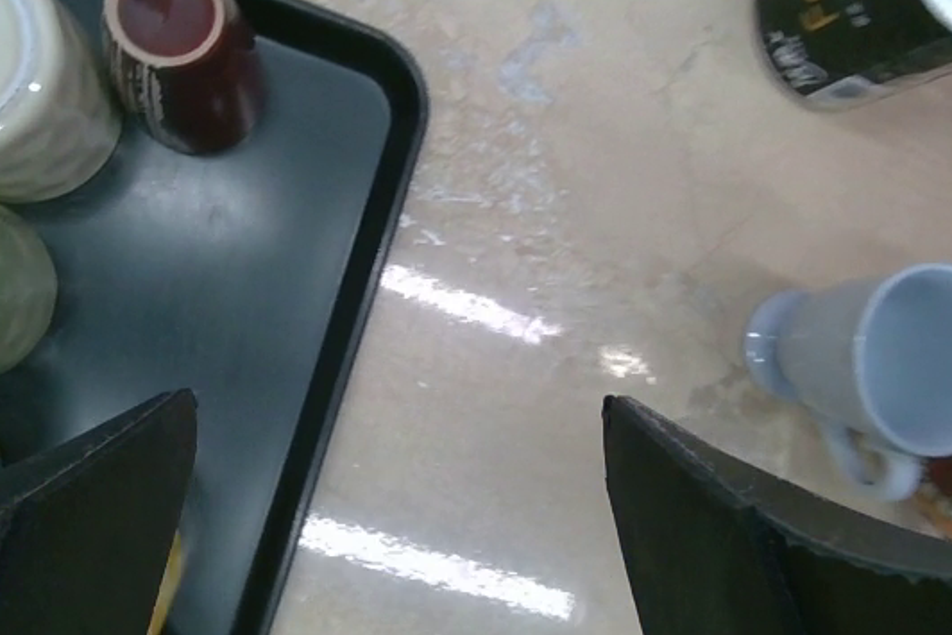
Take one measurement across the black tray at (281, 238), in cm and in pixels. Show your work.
Physical span ≈ 13.7 cm
Opposite edges: (62, 299), (342, 387)
Apparent span = √((342 − 62)² + (387 − 299)²) = 294 px
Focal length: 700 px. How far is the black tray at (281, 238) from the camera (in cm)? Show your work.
Distance = focal length × physical span ÷ apparent span = 700 × 13.7 ÷ 294 = 32.6 cm
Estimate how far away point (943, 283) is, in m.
0.32
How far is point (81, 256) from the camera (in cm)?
32.3
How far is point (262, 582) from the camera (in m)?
0.33
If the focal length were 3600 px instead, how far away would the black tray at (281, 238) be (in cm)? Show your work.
Distance = focal length × physical span ÷ apparent span = 3600 × 13.7 ÷ 294 = 167.8 cm
